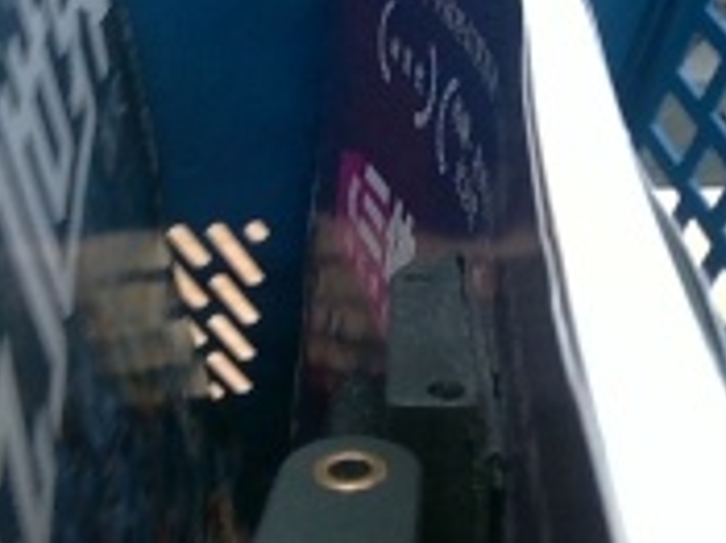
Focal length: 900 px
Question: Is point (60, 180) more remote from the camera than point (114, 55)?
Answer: no

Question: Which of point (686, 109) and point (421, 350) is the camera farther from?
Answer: point (686, 109)

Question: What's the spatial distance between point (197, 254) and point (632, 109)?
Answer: 13.0 cm

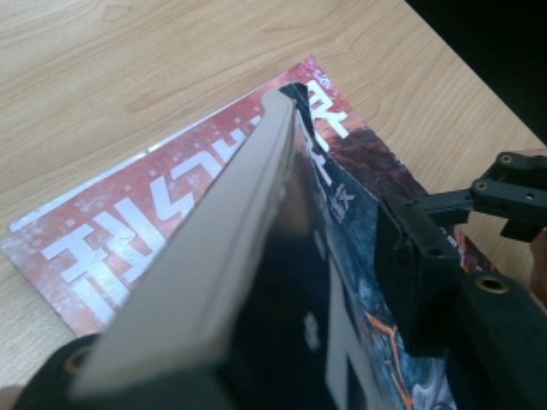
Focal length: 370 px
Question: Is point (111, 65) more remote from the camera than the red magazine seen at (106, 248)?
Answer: yes

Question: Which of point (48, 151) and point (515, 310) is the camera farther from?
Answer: point (48, 151)

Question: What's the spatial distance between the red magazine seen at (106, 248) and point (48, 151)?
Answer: 6.7 cm

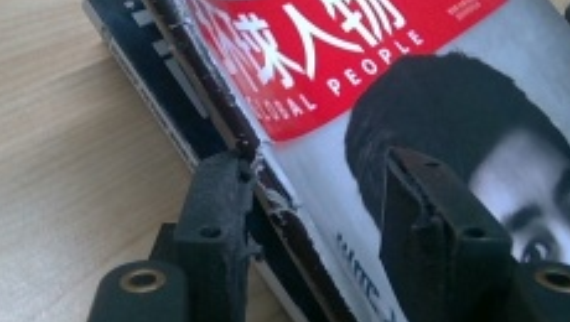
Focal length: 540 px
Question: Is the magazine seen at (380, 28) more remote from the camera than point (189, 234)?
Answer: yes

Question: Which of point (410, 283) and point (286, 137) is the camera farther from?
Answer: point (286, 137)

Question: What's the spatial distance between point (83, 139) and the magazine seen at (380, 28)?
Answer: 11.1 cm

